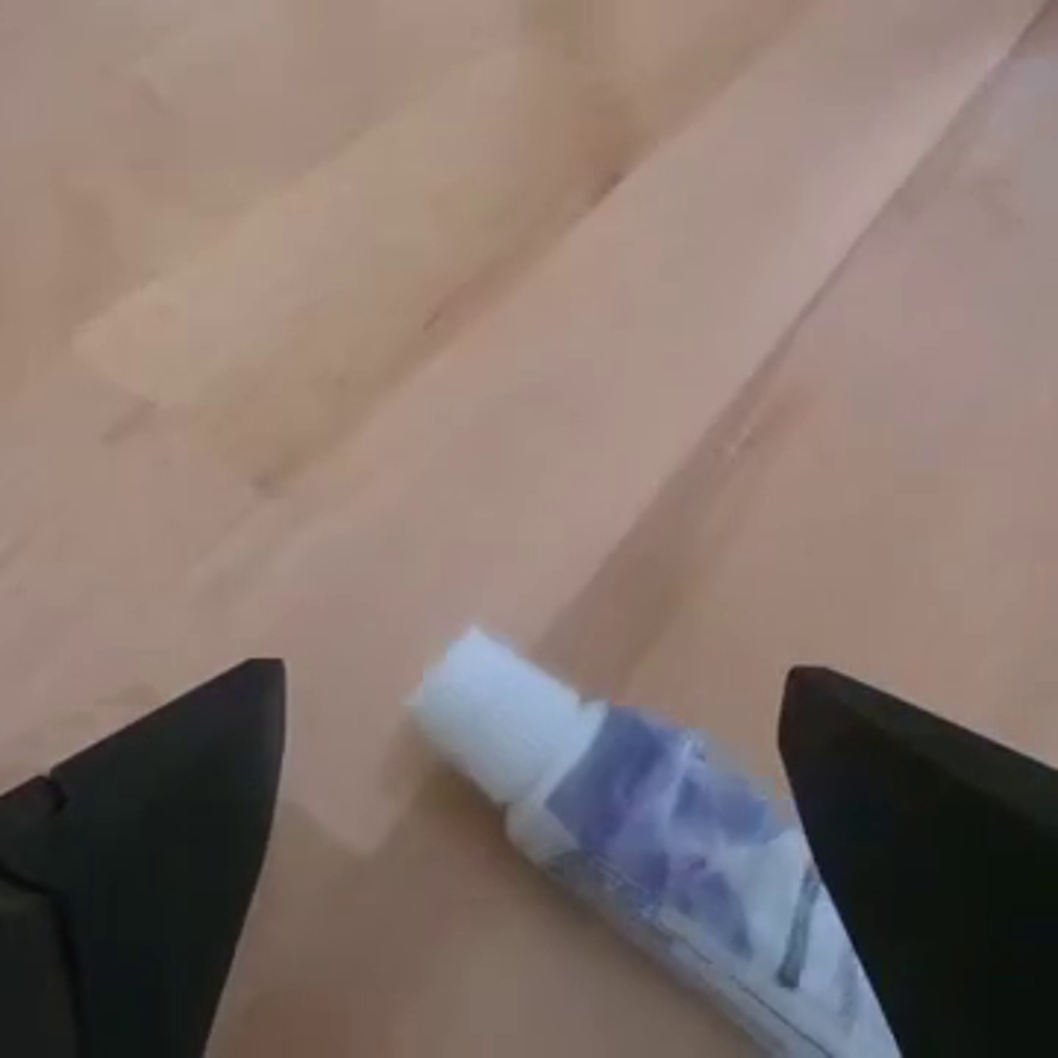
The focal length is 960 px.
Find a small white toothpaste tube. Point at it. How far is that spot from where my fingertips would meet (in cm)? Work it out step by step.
Where the fingertips would meet: at (553, 697), depth ≈ 10.9 cm
Small white toothpaste tube: at (662, 839), depth ≈ 11.7 cm
Forward = object depth − fingertip depth = 11.7 − 10.9 = 0.8 cm
Right of the fingertips ≈ 1.4 cm
Down from the fingertips ≈ 1.9 cm
Distance = √(forward² + right² + down²) = √(0.8² + 1.4² + 1.9²) = 2.5 cm
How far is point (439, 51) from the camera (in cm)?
21.3
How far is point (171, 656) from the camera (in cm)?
13.5
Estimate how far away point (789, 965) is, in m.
0.12
